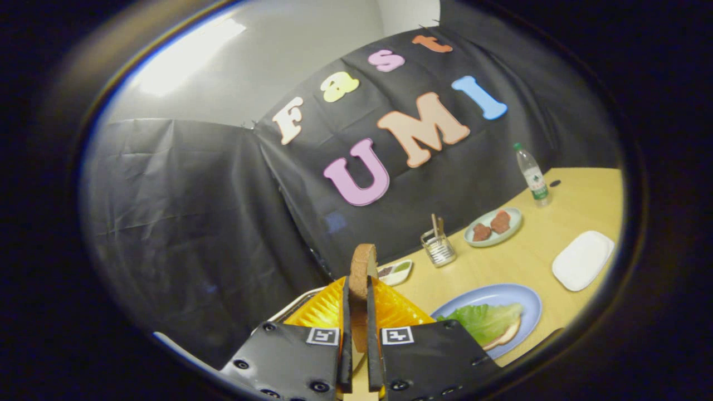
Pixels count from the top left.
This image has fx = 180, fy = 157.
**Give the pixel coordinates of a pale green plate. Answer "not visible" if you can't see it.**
(515,225)

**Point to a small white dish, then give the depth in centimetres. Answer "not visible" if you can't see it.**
(396,273), 59.5 centimetres

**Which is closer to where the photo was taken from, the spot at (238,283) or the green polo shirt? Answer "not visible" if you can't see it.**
not visible

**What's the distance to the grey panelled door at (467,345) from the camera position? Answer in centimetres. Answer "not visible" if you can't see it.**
not visible

